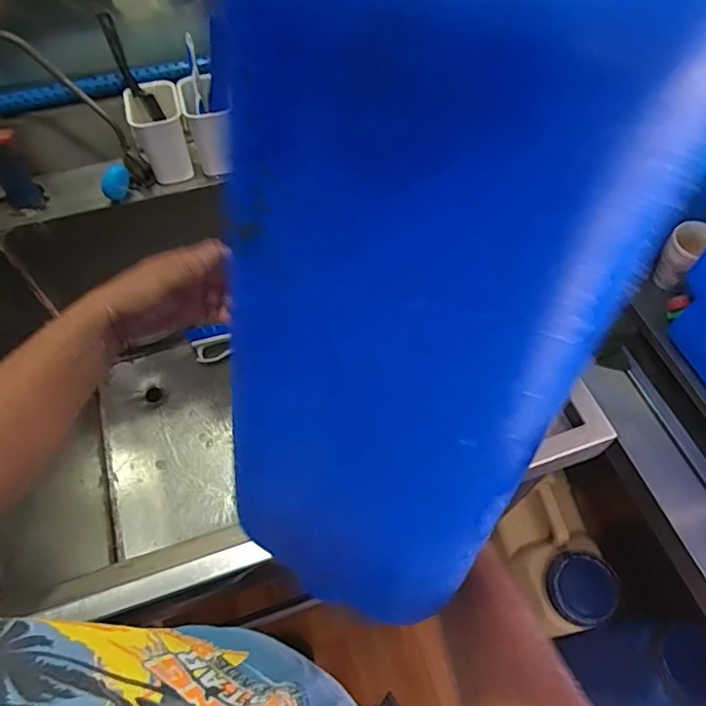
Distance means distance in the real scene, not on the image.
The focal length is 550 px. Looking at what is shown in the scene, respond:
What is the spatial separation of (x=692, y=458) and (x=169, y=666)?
0.865 m

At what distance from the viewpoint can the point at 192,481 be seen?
100.4 centimetres

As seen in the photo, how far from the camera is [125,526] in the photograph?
39.06 inches

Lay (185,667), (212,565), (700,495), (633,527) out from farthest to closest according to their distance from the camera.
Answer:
(633,527)
(700,495)
(212,565)
(185,667)

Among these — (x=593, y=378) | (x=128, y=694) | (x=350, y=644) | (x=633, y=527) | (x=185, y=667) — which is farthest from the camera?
(x=633, y=527)

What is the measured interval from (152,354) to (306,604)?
603mm

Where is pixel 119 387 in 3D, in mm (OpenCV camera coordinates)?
(-467, 68, 1101)

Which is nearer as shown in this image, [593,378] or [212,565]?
[212,565]

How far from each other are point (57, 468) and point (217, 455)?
0.924ft

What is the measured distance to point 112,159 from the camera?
822mm

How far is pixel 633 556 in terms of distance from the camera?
5.030 ft

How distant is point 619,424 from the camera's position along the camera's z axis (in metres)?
0.961

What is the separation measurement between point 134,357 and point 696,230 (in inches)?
43.45

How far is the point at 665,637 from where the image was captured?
0.945 metres

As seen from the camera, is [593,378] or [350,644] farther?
[350,644]

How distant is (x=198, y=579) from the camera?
1.713 feet

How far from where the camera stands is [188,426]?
3.457ft

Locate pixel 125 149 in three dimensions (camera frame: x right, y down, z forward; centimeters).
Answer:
(-32.6, -29.1, 78.9)

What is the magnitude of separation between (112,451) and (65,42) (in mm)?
692

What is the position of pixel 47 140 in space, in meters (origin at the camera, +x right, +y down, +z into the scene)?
(-0.440, -0.306, 0.794)

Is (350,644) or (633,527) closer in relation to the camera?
(350,644)

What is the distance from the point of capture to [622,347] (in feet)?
3.118

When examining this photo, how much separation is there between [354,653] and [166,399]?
67.2 cm
